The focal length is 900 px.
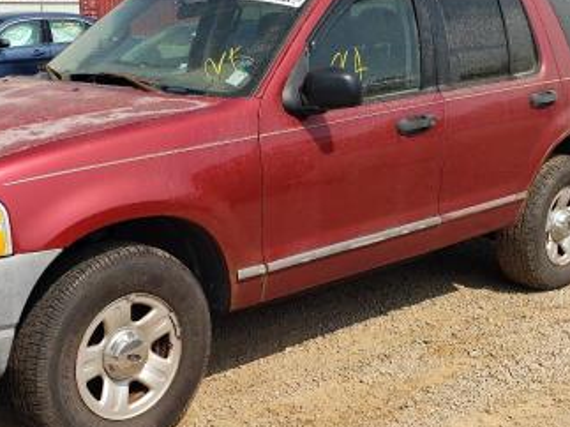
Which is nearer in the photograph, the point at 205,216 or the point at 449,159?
the point at 205,216

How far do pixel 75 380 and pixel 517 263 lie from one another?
297cm

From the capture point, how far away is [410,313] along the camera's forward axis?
5.10 meters

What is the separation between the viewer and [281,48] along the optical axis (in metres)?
3.87

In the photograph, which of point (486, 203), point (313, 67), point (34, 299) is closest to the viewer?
point (34, 299)

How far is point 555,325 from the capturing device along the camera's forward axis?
496cm

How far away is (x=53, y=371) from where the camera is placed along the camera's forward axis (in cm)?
312

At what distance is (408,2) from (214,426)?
2.24 meters

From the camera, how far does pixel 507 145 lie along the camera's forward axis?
16.0ft

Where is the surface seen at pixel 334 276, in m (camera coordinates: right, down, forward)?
(0.22, 0.29, 4.15)

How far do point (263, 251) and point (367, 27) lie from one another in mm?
1224

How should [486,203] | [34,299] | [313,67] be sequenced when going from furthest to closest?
[486,203], [313,67], [34,299]

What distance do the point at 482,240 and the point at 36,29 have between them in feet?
28.6

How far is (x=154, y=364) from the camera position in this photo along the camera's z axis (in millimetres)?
3469

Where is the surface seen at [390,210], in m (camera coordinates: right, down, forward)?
(0.50, -0.01, 4.30)

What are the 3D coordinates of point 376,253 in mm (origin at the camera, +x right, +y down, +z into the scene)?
(432, 189, 4311)

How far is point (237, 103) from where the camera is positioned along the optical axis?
12.1ft

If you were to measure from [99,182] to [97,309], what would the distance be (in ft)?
1.51

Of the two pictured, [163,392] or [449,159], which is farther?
[449,159]

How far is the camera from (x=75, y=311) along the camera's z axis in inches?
123

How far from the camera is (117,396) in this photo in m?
3.38

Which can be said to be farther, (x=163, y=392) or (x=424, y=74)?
(x=424, y=74)

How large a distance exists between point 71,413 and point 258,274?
100cm
